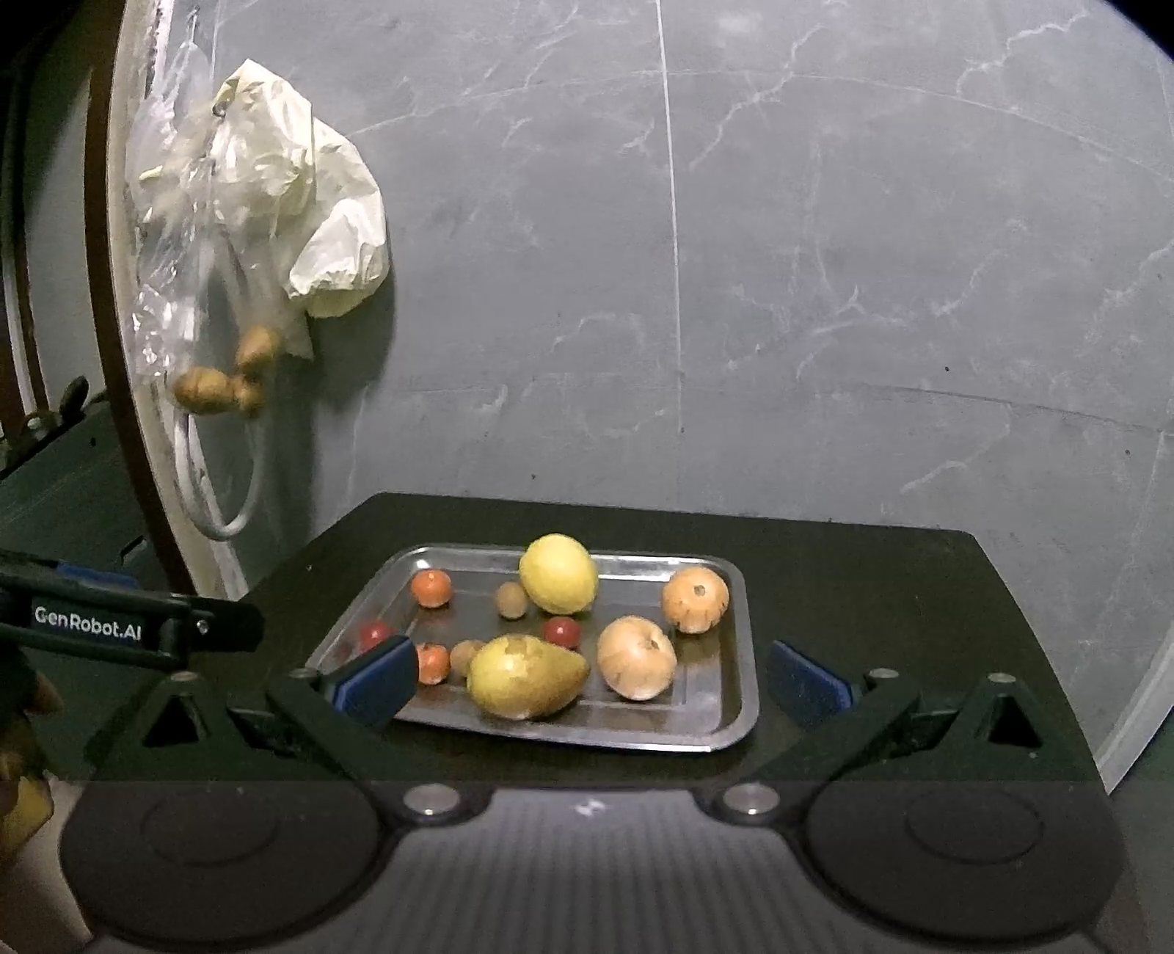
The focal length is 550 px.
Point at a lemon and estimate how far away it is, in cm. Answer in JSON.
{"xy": [560, 577], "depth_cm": 37.0}
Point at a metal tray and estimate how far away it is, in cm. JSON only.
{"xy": [706, 710], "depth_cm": 30.1}
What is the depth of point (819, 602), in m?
0.388
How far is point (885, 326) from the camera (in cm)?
41.0
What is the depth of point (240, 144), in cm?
35.9
